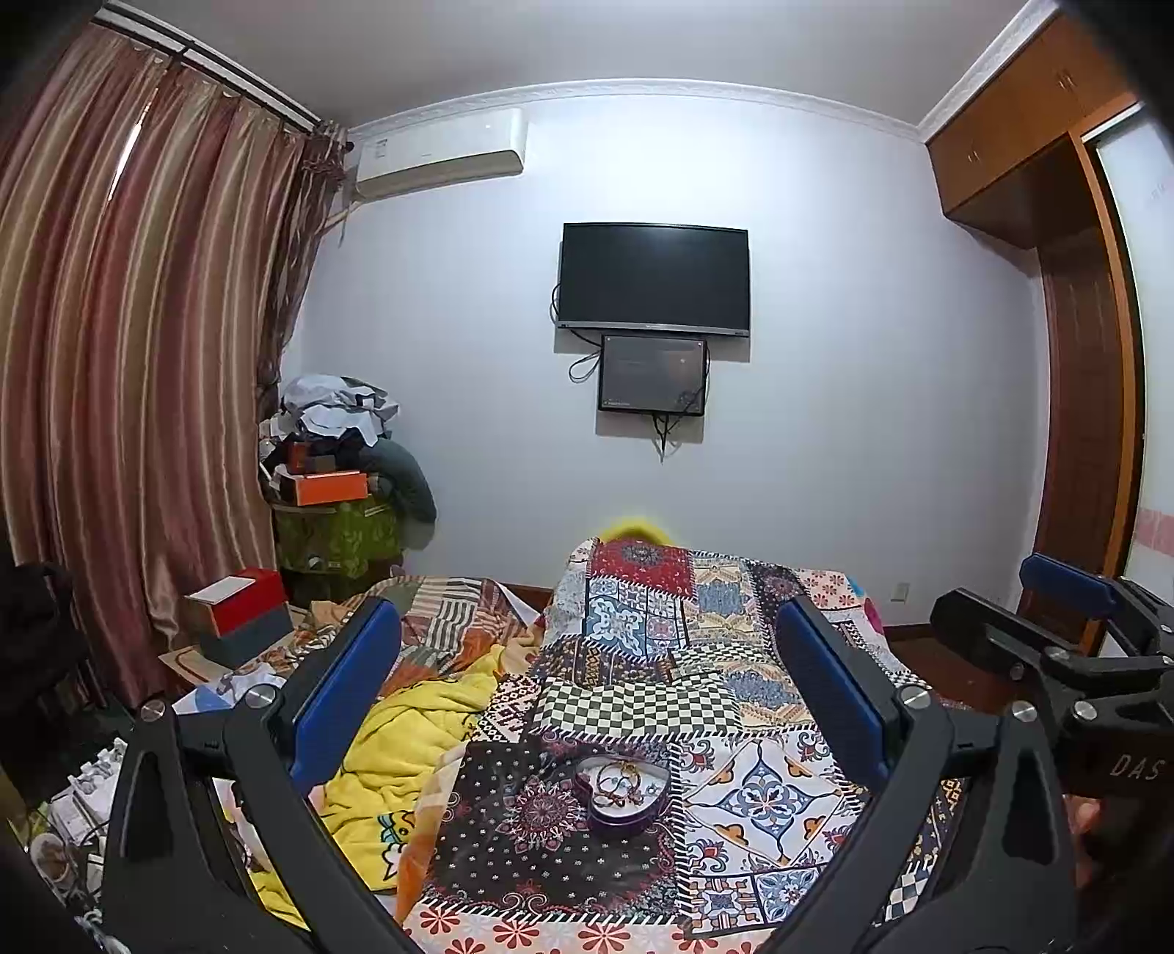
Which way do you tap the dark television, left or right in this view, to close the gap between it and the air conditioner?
Left
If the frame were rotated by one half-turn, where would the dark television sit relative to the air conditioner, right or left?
Left
